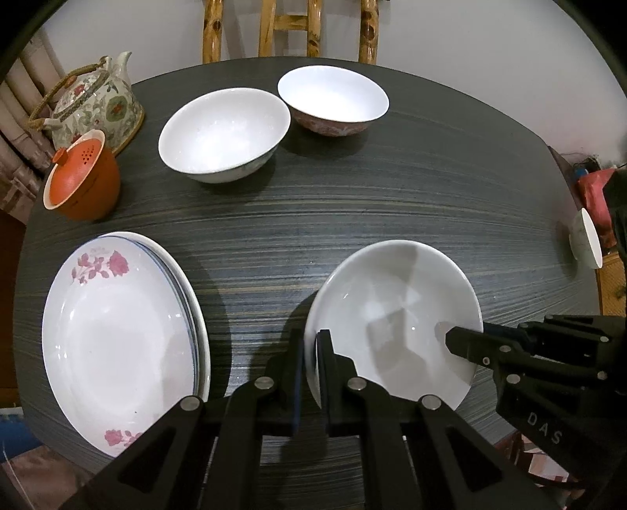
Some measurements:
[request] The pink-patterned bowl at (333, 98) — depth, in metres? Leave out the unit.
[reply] 0.211
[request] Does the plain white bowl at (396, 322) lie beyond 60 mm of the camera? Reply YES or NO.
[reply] YES
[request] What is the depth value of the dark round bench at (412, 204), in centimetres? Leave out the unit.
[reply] 20.6
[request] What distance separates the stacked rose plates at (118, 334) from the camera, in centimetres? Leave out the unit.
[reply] 13.6
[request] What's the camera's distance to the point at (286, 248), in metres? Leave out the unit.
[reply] 0.182
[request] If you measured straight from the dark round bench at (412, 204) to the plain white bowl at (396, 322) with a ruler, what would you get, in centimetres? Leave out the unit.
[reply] 11.9
